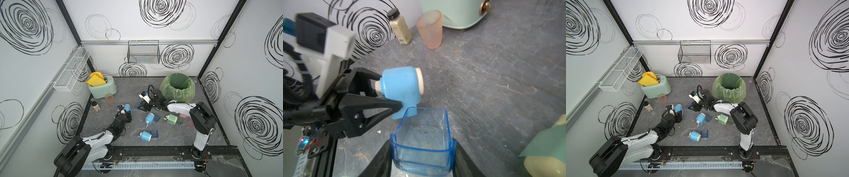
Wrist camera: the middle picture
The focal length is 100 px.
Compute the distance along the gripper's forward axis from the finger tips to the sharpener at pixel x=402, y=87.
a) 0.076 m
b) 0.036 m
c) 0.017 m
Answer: a)
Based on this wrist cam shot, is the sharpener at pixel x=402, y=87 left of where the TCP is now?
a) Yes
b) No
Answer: a)
